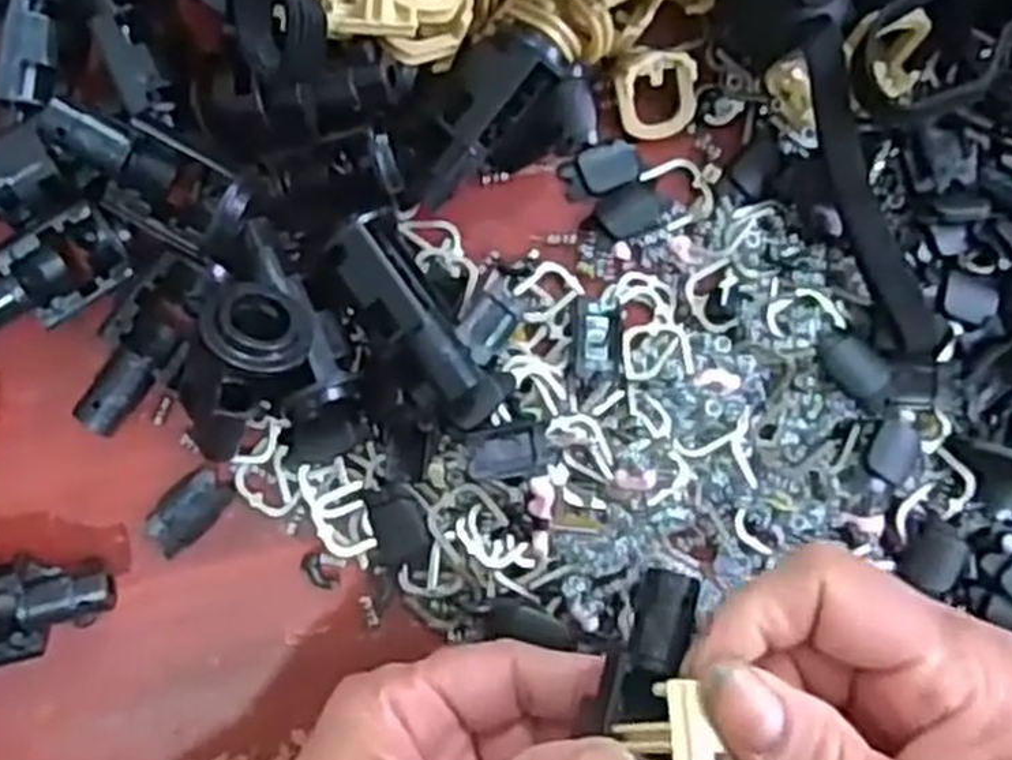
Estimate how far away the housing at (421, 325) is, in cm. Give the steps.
Opposite edges: (340, 227), (486, 423)
True span: about 6.4 cm
Apparent span = sqrt((486 - 340)^2 + (423 - 227)^2) = 244 px
Focal length: about 1030 px
Distance = focal length * true span / apparent span = 1030 * 6.4 / 244 = 27.0 cm
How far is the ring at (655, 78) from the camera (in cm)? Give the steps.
Opposite edges: (655, 49), (655, 141)
True span: about 2.6 cm
Apparent span = 141 - 49 = 92 px
Distance = focal length * true span / apparent span = 1030 * 2.6 / 92 = 29.1 cm
